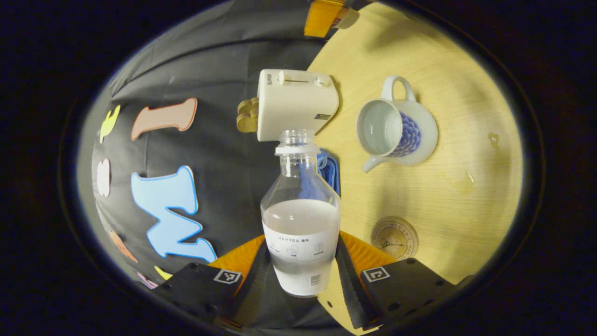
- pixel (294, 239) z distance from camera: 9 cm
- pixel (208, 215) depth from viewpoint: 38 cm
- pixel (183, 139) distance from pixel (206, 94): 18 cm
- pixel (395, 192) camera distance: 20 cm
